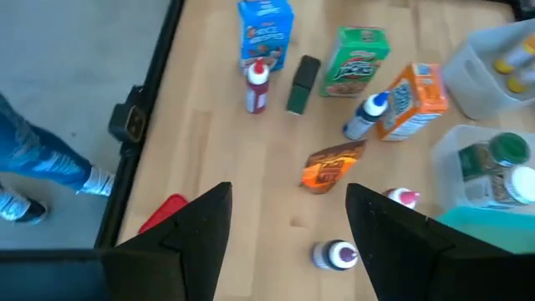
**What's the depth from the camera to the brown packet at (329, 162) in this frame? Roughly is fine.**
35 centimeters

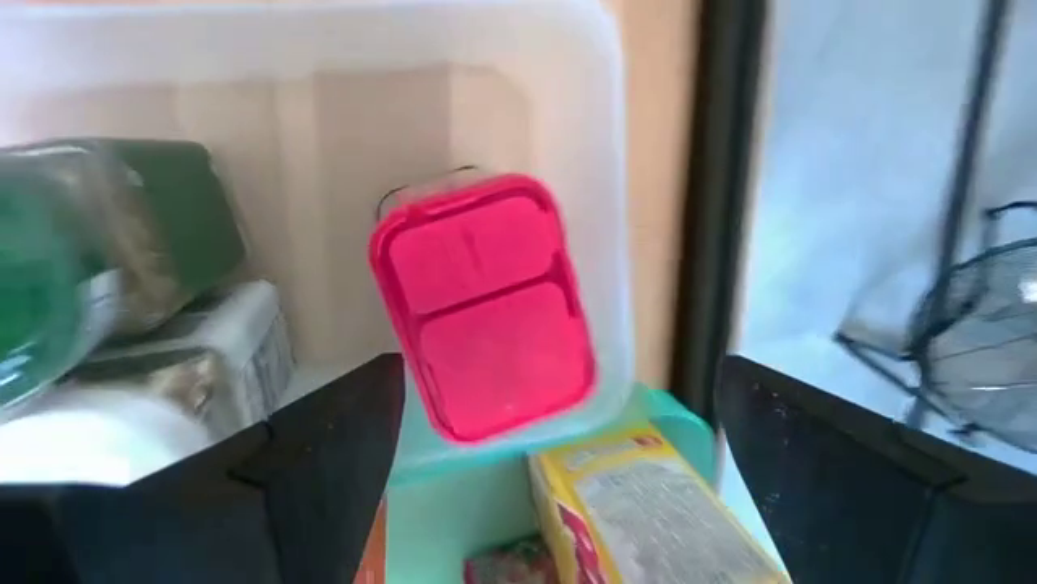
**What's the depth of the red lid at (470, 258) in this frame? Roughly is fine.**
13 centimeters

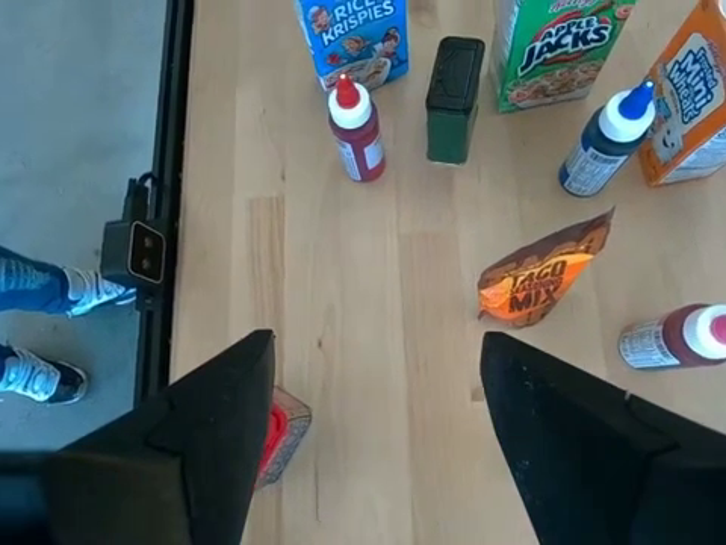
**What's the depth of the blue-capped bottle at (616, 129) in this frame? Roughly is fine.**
29 centimeters

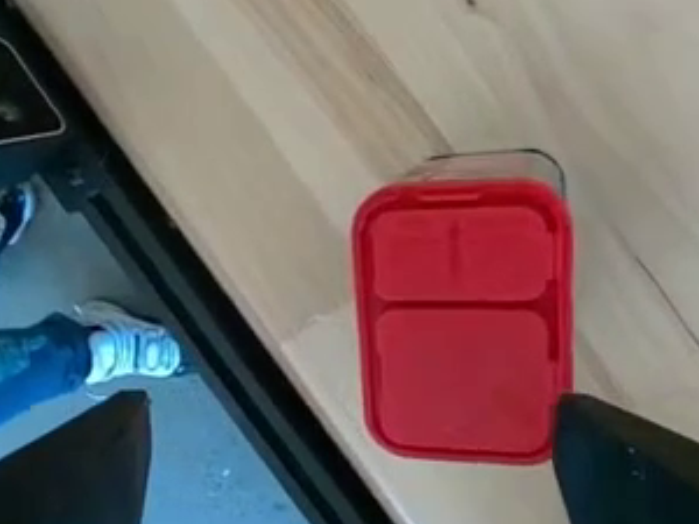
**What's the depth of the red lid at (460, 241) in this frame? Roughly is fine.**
16 centimeters

